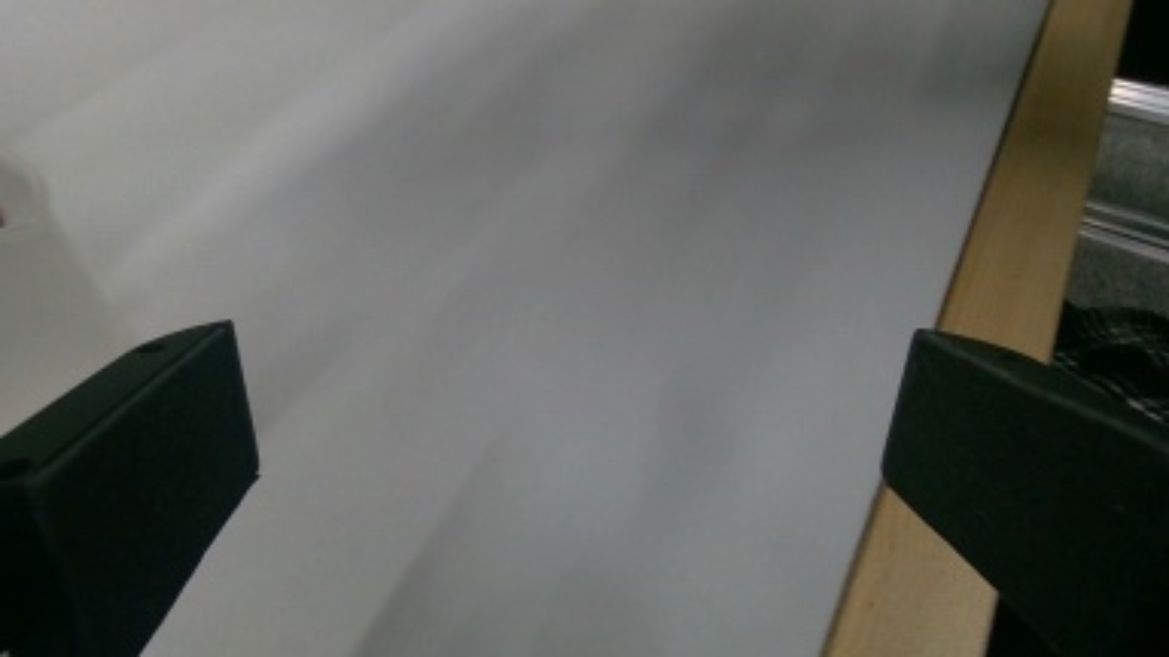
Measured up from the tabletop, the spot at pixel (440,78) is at 0.0 inches.
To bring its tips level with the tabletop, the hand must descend 1.6 inches.
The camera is 5.4 inches above the tabletop.
